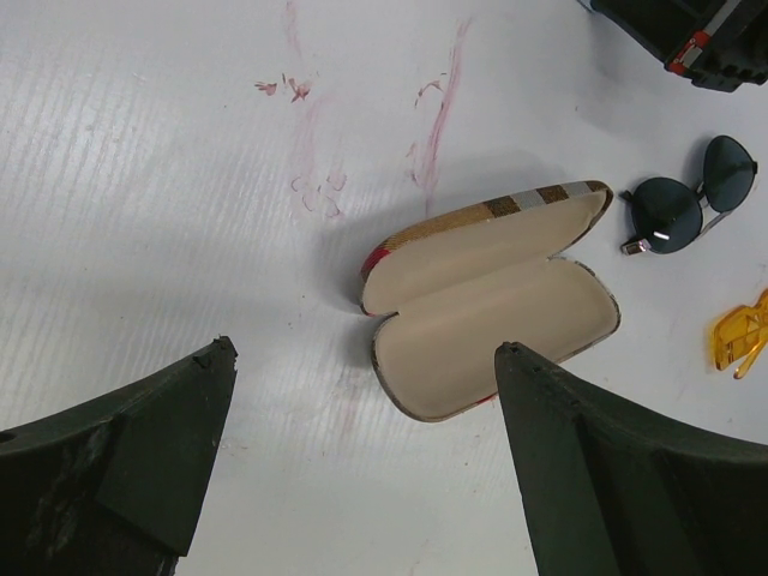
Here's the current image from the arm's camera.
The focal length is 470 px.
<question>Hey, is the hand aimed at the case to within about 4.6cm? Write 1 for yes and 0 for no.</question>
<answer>0</answer>
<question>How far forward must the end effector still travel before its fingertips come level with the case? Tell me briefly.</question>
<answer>10.5cm ahead.</answer>
